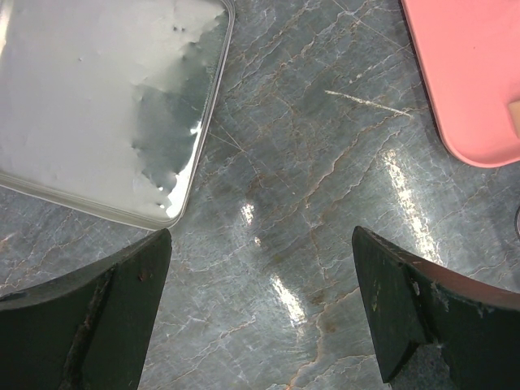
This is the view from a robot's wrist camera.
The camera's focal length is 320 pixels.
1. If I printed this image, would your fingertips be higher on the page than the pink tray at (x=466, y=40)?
no
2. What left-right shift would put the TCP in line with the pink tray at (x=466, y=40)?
right: 14.6 cm
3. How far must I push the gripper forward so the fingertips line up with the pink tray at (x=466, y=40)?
14.7 cm
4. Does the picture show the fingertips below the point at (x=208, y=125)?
yes
